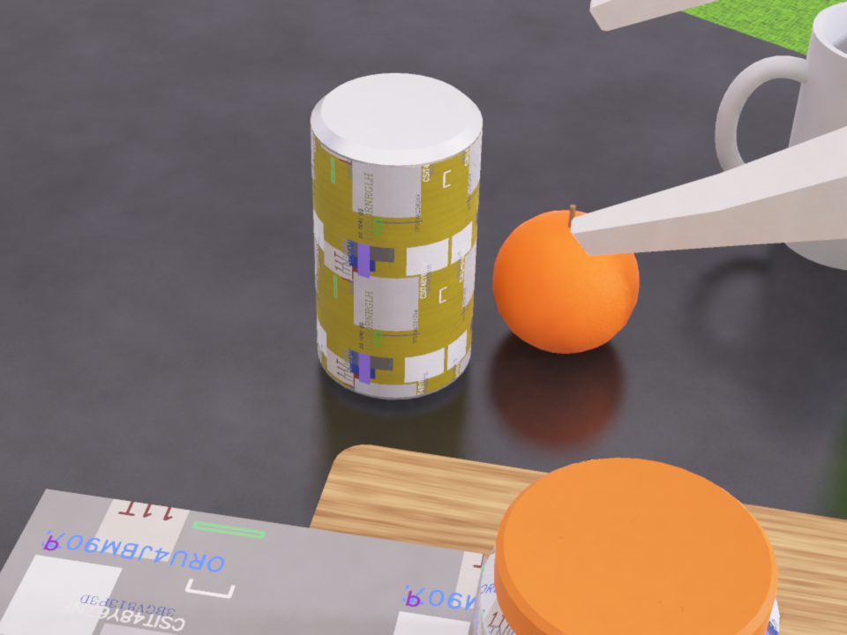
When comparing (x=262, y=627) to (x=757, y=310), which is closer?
(x=262, y=627)

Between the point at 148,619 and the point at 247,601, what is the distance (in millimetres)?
33

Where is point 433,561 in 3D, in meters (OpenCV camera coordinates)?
(0.004, 0.085, 0.512)

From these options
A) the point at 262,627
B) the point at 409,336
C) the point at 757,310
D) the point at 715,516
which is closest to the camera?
the point at 715,516

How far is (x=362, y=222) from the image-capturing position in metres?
0.557

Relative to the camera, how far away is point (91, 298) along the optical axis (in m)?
0.665

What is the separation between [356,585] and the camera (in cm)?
50.3

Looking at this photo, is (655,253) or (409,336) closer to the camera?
(409,336)

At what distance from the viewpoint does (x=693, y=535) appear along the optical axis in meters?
0.410

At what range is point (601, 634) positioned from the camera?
382mm

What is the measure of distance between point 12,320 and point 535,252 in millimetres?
234

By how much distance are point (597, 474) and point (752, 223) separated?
8.8cm

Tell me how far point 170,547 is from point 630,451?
0.190 metres

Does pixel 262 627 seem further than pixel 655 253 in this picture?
No

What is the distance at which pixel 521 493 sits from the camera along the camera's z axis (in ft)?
1.388

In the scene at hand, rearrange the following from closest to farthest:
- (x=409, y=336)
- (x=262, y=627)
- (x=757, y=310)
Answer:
(x=262, y=627), (x=409, y=336), (x=757, y=310)

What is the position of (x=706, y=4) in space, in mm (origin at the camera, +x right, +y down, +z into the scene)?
(513, -567, 2665)

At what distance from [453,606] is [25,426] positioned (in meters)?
0.206

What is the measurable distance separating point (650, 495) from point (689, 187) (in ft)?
0.294

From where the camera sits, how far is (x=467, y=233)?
22.69 inches

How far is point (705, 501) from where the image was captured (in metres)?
0.421

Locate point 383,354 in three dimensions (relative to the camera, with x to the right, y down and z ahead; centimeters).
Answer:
(-1.6, 1.5, 59.4)

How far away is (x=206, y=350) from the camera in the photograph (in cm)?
63.7
